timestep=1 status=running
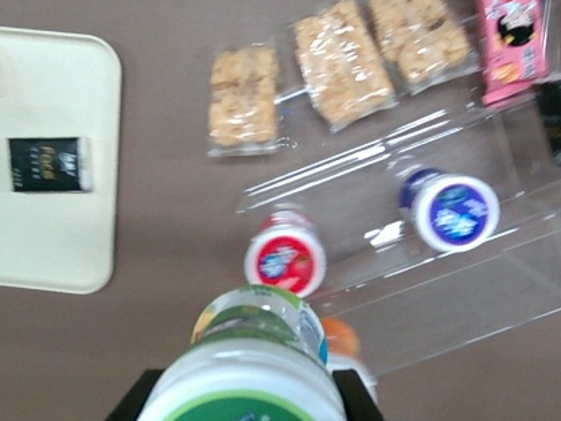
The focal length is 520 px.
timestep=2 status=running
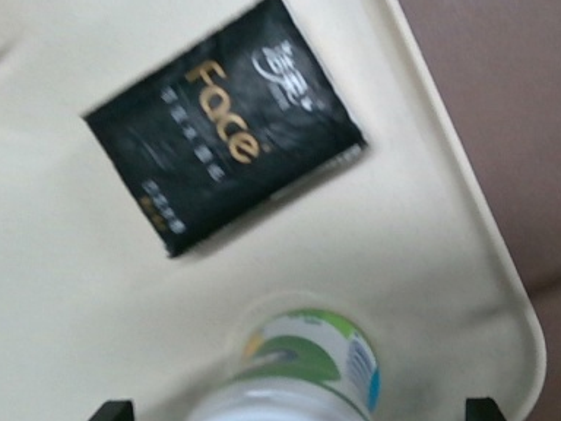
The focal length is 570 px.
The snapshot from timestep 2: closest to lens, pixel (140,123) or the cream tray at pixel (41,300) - Pixel (140,123).
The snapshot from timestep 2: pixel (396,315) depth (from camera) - 8 in.
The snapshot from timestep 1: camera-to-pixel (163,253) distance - 22 in.
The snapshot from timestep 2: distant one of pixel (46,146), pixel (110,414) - Pixel (46,146).
